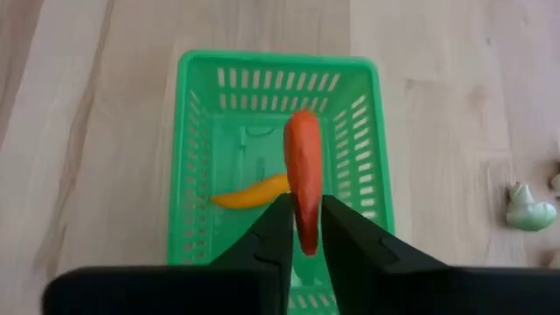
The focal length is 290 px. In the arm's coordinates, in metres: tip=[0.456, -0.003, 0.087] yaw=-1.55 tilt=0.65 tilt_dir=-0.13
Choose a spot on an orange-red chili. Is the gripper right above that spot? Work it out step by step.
Orange-red chili: at (304, 187)
Spot straight below the gripper: (309, 207)
Error right in the picture ≈ -0.004 m
Error up in the picture ≈ 0.006 m
Picture right, in the arm's axes = (cos(yaw), sin(yaw)) = (cos(-1.55), sin(-1.55)) = (0.021, -1.000)
Picture up, in the arm's axes = (-sin(yaw), cos(yaw)) = (1.000, 0.021)
Move = error right · picture right + error up · picture up = -0.004 · (0.021, -1.000) + 0.006 · (1.000, 0.021) = (0.006, 0.004) m
Goal = tip + move = (0.456, -0.003) + (0.006, 0.004) = (0.462, 0.001) m
Distance to move = √(0.006² + 0.004²) = 0.007 m
Lined up (within 0.02 m)? 0.007 < 0.02, so yes
